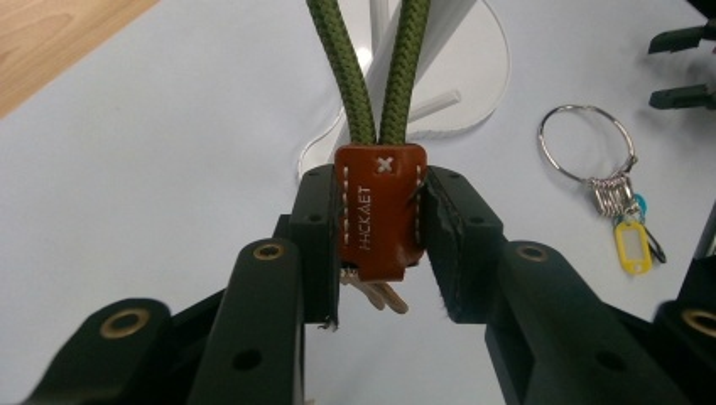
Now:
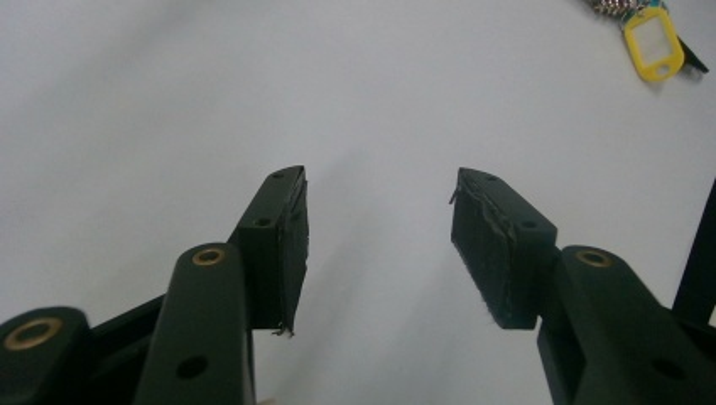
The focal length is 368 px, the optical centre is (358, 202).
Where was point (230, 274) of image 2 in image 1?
on the gripper
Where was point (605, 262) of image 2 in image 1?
on the gripper
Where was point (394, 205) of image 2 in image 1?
[469, 384]
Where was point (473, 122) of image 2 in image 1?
hidden
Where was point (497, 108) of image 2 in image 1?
hidden
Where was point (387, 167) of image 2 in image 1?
[464, 358]
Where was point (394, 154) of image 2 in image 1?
[468, 347]
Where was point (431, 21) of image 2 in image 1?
hidden
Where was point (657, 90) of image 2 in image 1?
[632, 273]
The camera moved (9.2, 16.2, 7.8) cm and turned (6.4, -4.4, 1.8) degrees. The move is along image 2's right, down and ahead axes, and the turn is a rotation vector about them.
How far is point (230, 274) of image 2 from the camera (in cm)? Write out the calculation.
Match in image 1: it moves with the camera, so can't triangulate
Depth: about 7.0 cm
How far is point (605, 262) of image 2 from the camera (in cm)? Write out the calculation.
Match in image 1: it moves with the camera, so can't triangulate
Depth: about 7.3 cm
